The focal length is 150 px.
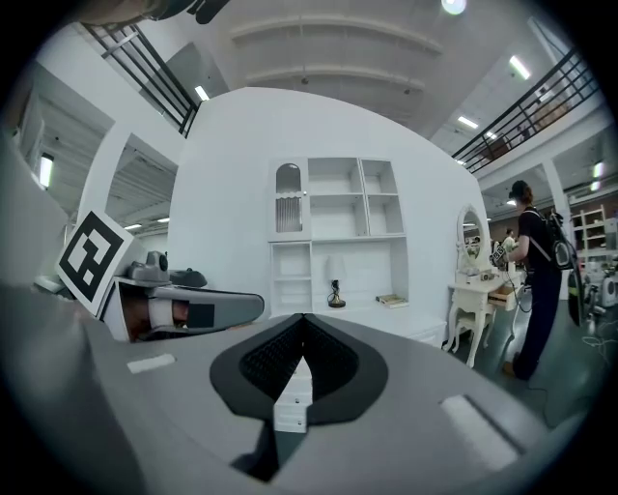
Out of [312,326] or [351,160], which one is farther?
[351,160]

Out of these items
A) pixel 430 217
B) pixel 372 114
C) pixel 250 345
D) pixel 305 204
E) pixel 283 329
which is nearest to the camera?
pixel 250 345

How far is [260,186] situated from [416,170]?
63.53 inches

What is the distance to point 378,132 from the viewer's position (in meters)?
1.29

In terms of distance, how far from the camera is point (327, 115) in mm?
1341

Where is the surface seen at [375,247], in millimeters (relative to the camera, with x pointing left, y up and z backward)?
(-594, -42, -1185)

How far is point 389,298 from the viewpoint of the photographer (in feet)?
3.36

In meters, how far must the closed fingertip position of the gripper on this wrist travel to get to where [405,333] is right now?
0.77

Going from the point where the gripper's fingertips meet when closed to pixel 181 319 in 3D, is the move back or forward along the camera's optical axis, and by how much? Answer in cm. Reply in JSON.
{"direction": "back", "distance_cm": 2.1}

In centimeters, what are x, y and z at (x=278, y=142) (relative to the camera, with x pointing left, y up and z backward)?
(28.2, 103.7, -132.1)

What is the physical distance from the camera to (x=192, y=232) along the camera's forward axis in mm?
1289

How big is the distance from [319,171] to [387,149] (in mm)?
830

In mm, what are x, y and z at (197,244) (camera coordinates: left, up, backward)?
(1092, -10, -1274)

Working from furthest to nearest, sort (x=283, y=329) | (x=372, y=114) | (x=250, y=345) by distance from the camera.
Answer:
(x=372, y=114) > (x=283, y=329) > (x=250, y=345)

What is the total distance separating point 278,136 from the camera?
4.364ft

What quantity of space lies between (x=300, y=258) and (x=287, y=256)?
0.378 ft

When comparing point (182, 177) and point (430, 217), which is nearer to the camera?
point (430, 217)

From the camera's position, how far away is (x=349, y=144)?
50.57 inches

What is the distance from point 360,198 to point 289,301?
3.239 ft

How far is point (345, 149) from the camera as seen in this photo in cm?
128.0

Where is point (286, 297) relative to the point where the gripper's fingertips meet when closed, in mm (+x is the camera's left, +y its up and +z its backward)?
(156, -396, -1055)

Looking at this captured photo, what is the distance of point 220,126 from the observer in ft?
4.63

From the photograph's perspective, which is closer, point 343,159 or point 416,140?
point 343,159

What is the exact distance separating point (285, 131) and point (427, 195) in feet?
5.33

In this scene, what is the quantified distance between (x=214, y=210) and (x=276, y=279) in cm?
96.7

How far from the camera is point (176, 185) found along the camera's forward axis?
1.37 m

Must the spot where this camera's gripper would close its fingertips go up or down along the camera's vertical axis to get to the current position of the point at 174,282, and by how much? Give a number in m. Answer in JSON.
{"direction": "down", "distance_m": 0.201}
